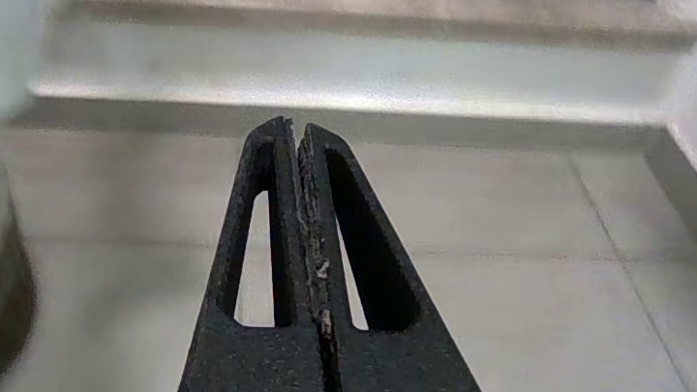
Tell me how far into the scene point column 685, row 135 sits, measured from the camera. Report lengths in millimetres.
1148
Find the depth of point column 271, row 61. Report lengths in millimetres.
992
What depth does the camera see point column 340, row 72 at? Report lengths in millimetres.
1031
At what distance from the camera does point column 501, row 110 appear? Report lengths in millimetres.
1131
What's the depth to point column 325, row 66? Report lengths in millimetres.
1016
